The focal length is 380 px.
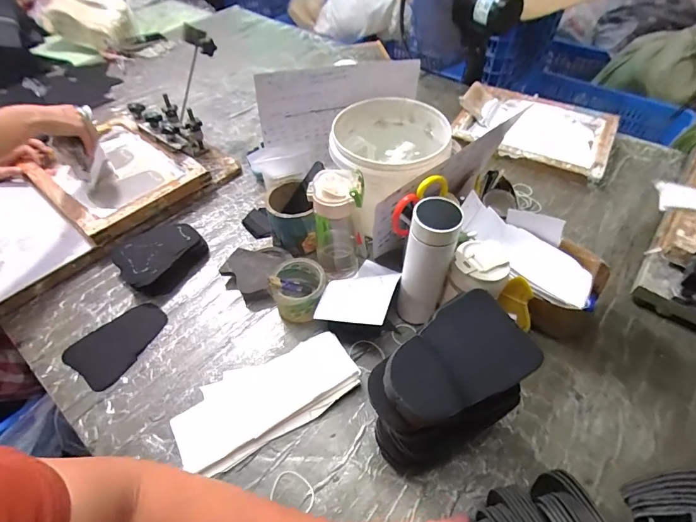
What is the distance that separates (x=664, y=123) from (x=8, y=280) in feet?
6.540

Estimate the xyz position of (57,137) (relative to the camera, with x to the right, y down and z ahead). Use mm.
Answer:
(-522, -222, 683)

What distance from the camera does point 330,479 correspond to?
1.624 ft

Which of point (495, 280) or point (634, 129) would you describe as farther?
point (634, 129)

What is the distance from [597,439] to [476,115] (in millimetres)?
759

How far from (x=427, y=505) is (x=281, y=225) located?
48.3 centimetres

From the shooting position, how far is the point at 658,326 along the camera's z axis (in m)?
0.624

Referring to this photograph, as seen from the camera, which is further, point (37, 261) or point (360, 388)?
point (37, 261)

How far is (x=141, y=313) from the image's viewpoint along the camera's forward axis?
646mm

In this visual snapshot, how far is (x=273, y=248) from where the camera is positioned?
2.428 ft

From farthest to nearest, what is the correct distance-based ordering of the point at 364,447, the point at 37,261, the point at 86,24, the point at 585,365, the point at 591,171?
1. the point at 86,24
2. the point at 591,171
3. the point at 37,261
4. the point at 585,365
5. the point at 364,447

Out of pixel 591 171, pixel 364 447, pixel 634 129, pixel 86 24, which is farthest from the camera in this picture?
pixel 634 129

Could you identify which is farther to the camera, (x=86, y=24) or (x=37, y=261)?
(x=86, y=24)

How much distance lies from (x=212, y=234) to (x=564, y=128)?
871mm

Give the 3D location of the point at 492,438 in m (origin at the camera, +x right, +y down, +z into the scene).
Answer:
(0.202, 0.247, 0.531)

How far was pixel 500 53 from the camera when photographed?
122.9 centimetres

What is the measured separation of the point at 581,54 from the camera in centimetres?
176.1

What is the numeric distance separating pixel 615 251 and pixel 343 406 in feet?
1.939

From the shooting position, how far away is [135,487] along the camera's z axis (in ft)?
1.038

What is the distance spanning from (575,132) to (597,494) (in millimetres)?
800

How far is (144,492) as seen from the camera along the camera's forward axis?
0.318 meters

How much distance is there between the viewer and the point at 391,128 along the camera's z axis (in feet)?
2.493

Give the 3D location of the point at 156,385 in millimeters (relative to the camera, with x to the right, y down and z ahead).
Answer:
(-289, 188, 575)
